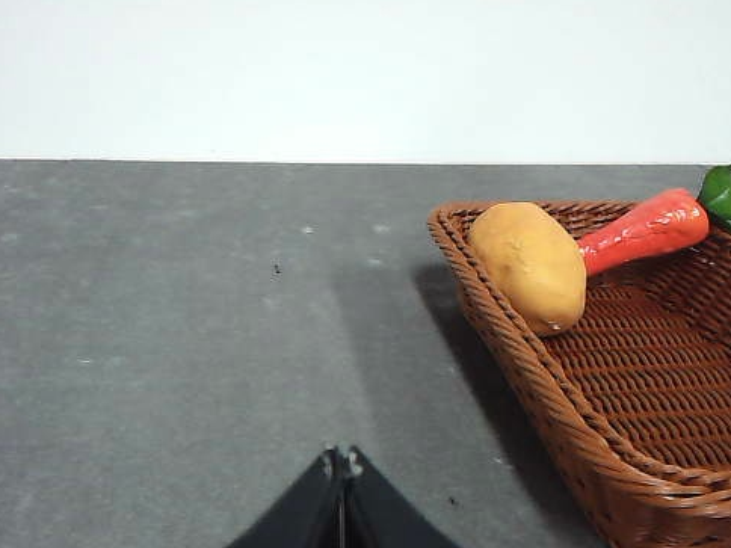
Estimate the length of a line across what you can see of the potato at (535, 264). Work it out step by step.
Physical span ≈ 8.7 cm
Edges: (489, 207), (579, 317)
Span in pixels = √((579 - 489)² + (317 - 207)²) = 142 px
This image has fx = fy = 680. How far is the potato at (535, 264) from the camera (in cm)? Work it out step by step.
Distance = focal length × physical span / span in pixels = 680 × 8.7 / 142 = 41.7 cm
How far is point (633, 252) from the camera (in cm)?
44.6
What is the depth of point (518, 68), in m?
0.73
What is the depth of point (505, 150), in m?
0.77
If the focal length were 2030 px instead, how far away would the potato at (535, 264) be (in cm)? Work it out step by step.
Distance = focal length × physical span / span in pixels = 2030 × 8.7 / 142 = 124.4 cm
